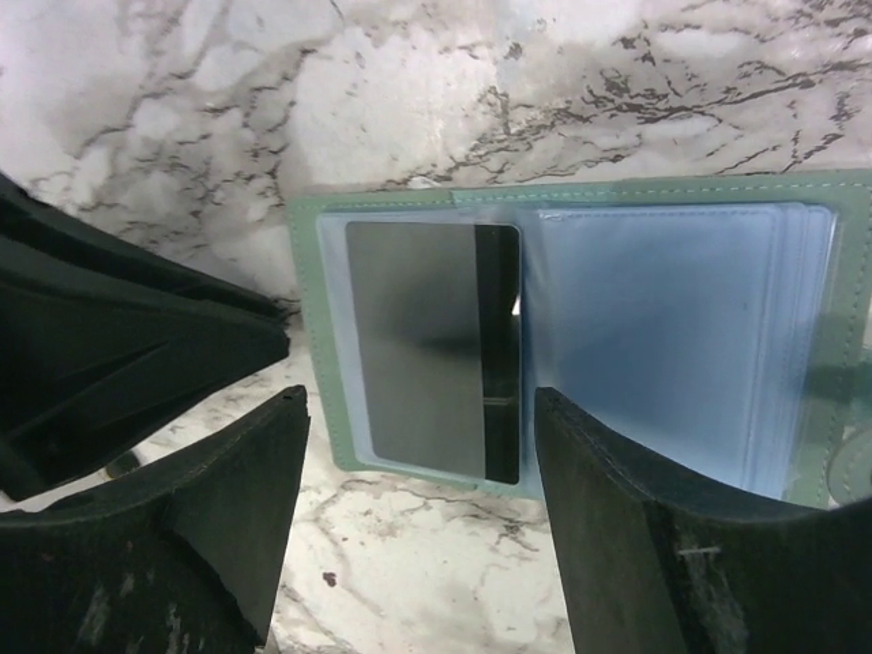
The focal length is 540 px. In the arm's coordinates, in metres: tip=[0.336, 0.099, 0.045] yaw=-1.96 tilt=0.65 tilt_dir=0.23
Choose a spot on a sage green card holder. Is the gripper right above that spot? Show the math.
Sage green card holder: pixel (488, 241)
Spot straight below the gripper: (452, 368)
Error right in the image ≈ 0.011 m
Error up in the image ≈ 0.041 m
Image right, in the arm's axes = (cos(yaw), sin(yaw)) = (cos(-1.96), sin(-1.96)) = (-0.379, -0.925)
Image up, in the arm's axes = (-sin(yaw), cos(yaw)) = (0.925, -0.379)
Move = error right × image right + error up × image up = 0.011 × (-0.379, -0.925) + 0.041 × (0.925, -0.379) = (0.034, -0.026) m
New position = tip + move = (0.336, 0.099) + (0.034, -0.026) = (0.370, 0.073) m
Length of the move = √(0.034² + (-0.026)²) = 0.043 m
Lined up (within 0.02 m)? 0.043 ≥ 0.02, so no
